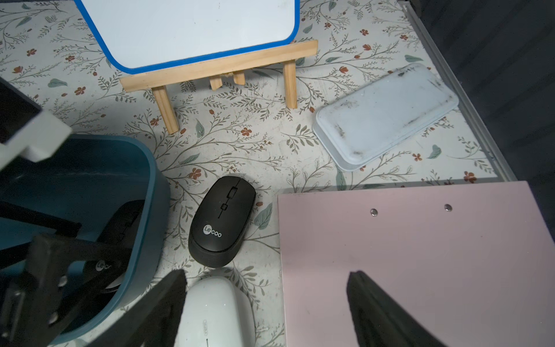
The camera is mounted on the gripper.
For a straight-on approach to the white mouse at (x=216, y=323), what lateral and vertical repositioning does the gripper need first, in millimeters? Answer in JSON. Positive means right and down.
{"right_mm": -48, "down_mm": 104}
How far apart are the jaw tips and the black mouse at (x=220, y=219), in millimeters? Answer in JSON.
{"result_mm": 126}
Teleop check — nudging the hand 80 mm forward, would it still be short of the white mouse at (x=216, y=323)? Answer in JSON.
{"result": false}
